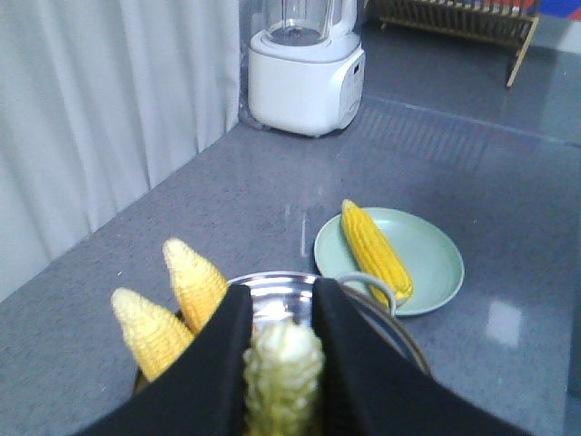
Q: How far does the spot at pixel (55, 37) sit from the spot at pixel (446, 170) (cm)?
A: The distance is about 66 centimetres.
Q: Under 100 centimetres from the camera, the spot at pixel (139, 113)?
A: Yep.
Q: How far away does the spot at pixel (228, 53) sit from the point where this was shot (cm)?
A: Close to 84 centimetres.
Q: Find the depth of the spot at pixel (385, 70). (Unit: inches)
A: Somewhere near 48 inches.
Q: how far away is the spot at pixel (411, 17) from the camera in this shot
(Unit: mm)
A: I'd say 1366 millimetres.
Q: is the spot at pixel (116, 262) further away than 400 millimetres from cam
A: Yep.
